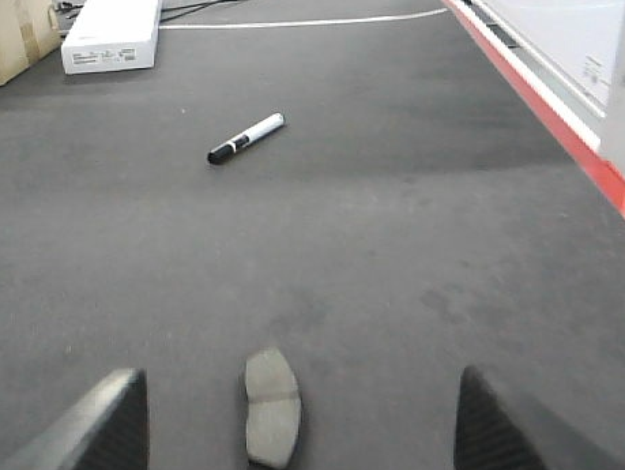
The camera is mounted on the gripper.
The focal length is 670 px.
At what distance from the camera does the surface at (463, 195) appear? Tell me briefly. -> Looks like 27.0 in.
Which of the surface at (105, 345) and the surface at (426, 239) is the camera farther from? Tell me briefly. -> The farther one is the surface at (426, 239).
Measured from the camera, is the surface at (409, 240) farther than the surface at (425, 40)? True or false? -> False
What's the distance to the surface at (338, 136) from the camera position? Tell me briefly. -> The camera is 32.9 in from the surface at (338, 136).
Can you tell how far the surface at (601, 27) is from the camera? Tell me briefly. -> Looks like 30.6 in.
